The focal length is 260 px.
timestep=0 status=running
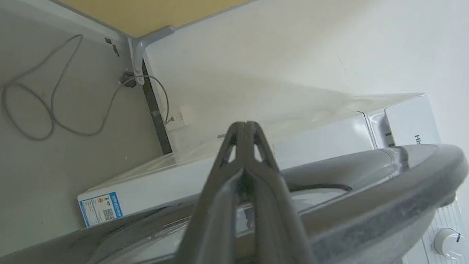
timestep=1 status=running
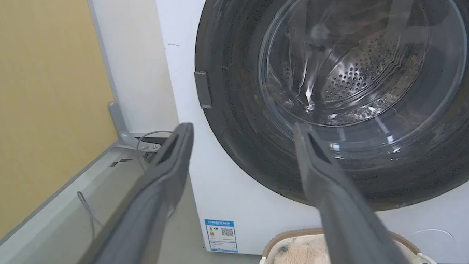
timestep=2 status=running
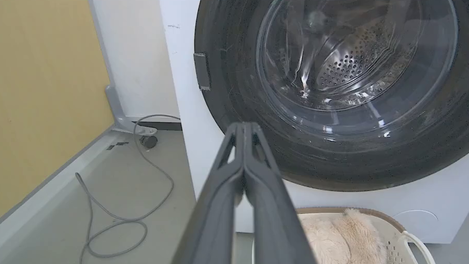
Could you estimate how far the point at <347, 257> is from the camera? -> About 47.4 centimeters from the camera.
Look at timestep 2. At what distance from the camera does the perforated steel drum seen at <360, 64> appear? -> That's 43.4 centimeters.
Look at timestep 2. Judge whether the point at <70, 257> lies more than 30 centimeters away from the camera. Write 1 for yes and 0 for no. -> 1
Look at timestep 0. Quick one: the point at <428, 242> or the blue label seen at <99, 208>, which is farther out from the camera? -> The blue label seen at <99, 208>, by depth.
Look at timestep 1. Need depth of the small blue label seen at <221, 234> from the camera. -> About 62.0 centimeters from the camera.
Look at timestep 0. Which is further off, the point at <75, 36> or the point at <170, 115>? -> the point at <170, 115>
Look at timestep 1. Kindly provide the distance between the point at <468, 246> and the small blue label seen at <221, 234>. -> Roughly 54.2 centimeters.
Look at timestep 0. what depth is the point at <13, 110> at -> The camera is 59.6 centimeters from the point at <13, 110>.
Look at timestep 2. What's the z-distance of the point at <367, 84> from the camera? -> That's 44.8 centimeters.
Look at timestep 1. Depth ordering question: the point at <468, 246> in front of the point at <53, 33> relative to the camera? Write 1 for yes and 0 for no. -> 1
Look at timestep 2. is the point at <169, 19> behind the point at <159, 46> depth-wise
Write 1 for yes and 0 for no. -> 0
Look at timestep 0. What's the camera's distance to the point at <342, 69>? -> 99.5 centimeters, roughly.
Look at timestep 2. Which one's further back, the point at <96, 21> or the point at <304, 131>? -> The more distant is the point at <96, 21>.
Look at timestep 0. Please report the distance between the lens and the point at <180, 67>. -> Its depth is about 117.4 centimeters.
